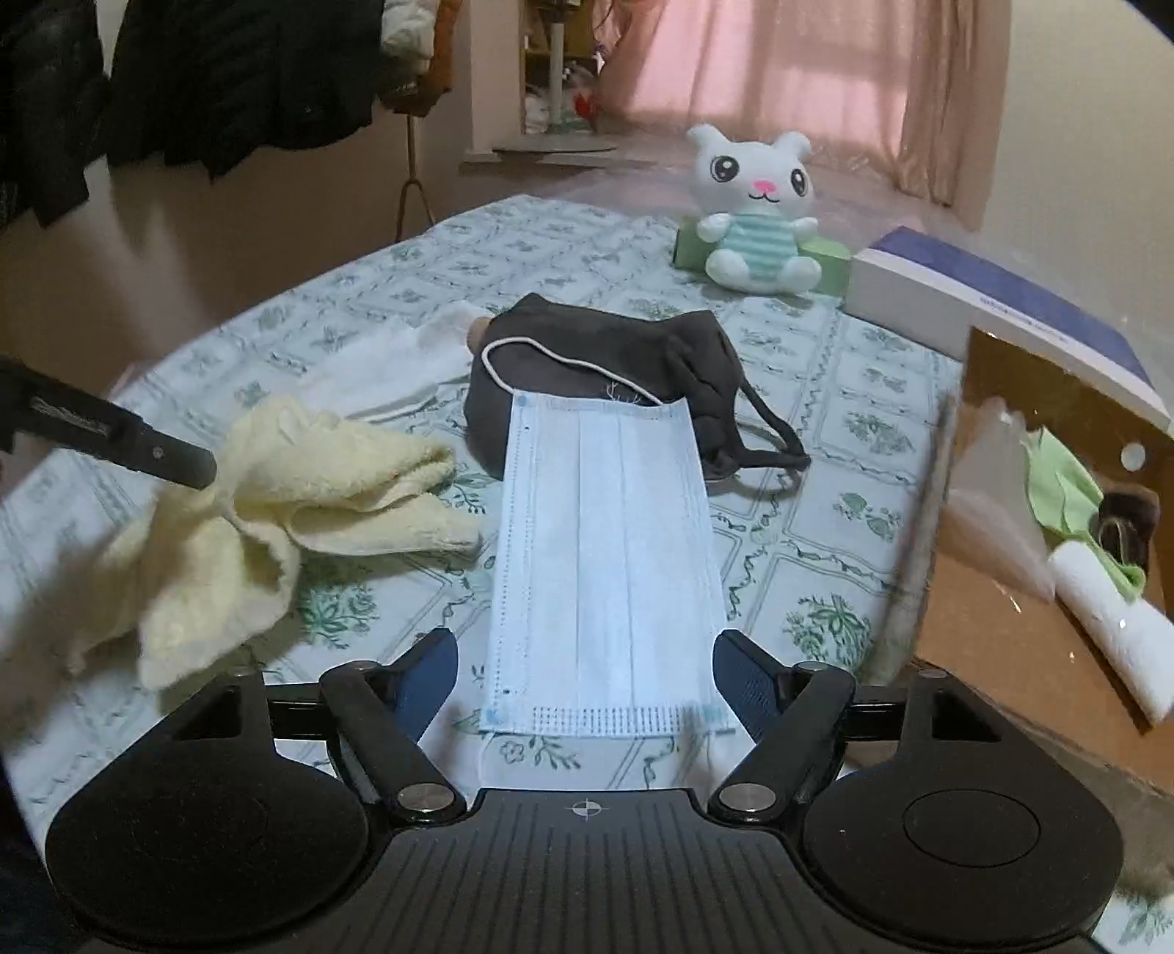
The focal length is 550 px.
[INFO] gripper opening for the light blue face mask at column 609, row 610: 9.5 cm
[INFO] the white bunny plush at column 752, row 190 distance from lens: 42.5 cm
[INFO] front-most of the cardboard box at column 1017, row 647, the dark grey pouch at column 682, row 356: the cardboard box
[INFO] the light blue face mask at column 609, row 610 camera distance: 22.1 cm
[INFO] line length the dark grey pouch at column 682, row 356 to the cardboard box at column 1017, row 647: 23.3 cm
